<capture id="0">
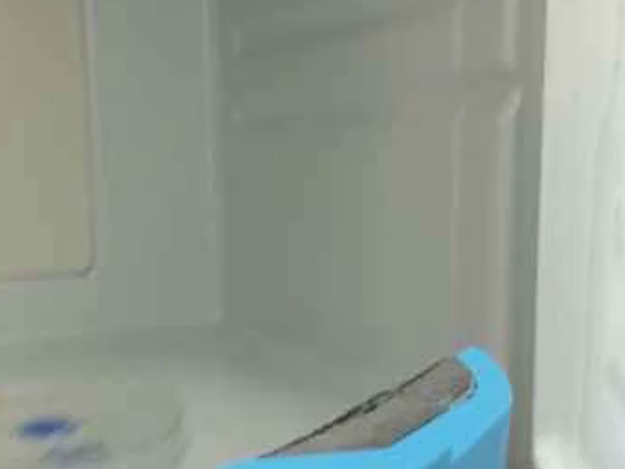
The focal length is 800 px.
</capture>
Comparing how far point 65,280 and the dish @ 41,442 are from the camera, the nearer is the dish @ 41,442.
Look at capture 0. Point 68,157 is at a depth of 45.3 centimeters.
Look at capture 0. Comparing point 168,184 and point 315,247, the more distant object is point 168,184.
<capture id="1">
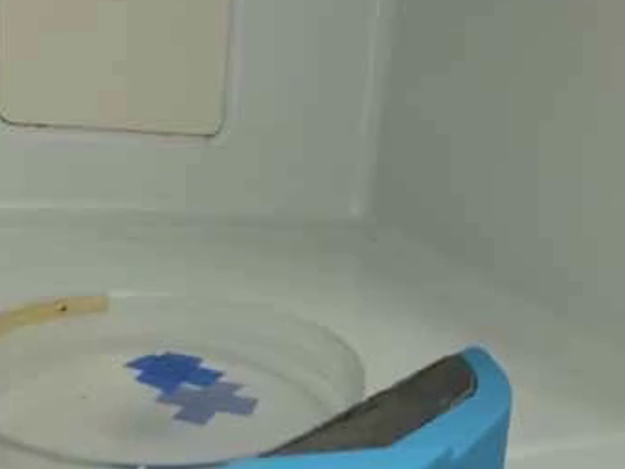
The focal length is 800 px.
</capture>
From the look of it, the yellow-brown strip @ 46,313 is 20.7 centimeters from the camera.
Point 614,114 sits 26.4 centimeters from the camera.
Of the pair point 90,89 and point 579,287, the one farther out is point 90,89.
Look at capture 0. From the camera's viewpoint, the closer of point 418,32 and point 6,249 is point 418,32.
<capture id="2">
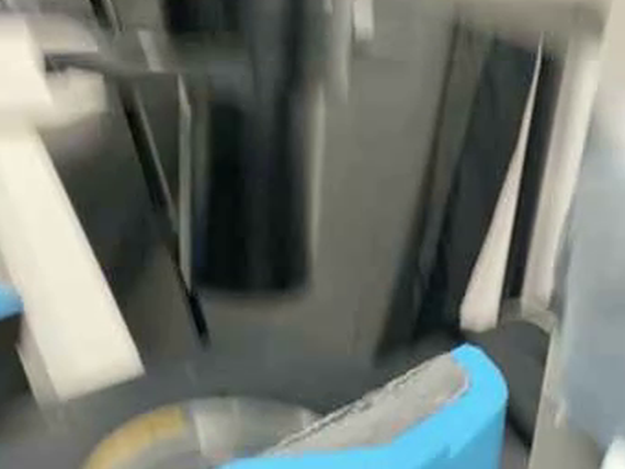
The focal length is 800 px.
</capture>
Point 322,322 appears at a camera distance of 111.7 centimeters.
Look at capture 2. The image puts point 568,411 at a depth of 16.3 centimeters.
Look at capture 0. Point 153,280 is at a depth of 48.7 centimeters.
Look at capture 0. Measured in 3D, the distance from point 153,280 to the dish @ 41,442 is 21.4 centimeters.
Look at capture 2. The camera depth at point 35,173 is 41.9 centimeters.
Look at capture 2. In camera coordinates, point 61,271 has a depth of 40.2 centimeters.
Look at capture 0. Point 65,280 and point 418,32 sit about 24.7 centimeters from each other.
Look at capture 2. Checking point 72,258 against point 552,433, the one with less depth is point 552,433.
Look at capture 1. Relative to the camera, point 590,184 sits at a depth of 27.3 centimeters.
